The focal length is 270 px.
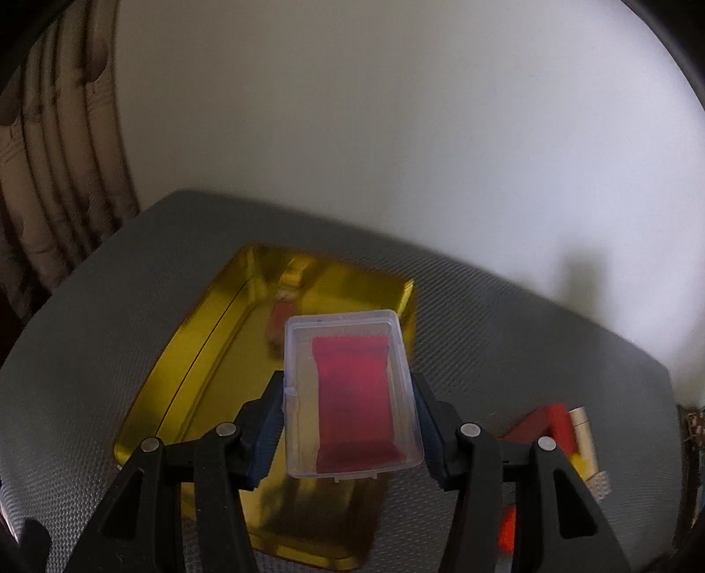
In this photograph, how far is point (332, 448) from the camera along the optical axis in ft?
0.289

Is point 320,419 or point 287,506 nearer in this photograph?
point 320,419

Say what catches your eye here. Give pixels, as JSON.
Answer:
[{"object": "clear box", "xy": [352, 392]}]

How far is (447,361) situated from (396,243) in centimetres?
22.2

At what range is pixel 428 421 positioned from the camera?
0.084m

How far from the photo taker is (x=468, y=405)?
0.271m

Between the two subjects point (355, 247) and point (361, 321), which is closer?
point (361, 321)

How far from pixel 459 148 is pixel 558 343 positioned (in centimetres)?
34.0

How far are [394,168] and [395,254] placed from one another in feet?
0.448

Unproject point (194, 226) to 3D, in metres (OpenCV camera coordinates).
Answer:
(-0.271, -0.131, 0.398)

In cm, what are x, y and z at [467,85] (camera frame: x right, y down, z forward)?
(15.1, -28.1, 24.2)

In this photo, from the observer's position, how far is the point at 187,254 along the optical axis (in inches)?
13.75

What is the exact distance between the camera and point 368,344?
4.49 inches

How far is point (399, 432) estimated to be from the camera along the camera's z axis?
0.091 metres

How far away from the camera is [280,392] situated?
0.099 meters

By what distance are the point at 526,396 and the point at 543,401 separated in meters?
0.031

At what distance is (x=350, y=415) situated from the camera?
0.095 metres

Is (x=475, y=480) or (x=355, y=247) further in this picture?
(x=355, y=247)
